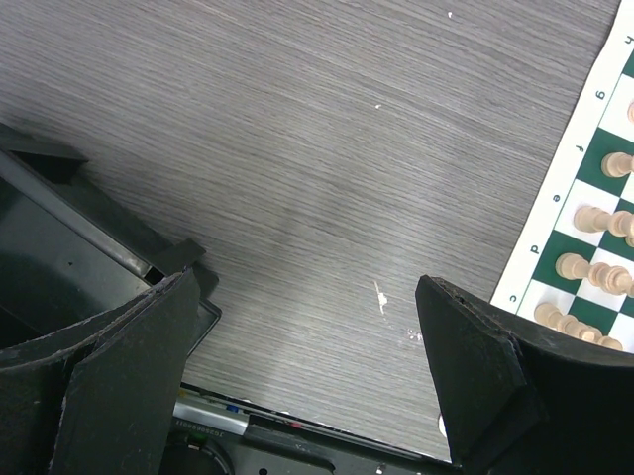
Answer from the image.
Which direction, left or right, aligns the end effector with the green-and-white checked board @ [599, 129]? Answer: Right.
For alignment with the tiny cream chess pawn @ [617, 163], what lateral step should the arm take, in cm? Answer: Right: 20.0 centimetres.
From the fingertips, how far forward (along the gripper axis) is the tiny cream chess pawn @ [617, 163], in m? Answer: 0.116 metres.
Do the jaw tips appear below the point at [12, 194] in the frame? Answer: Yes.
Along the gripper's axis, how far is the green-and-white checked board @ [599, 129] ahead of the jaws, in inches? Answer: 5.5 inches.
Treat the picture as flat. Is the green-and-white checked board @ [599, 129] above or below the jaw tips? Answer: Above.
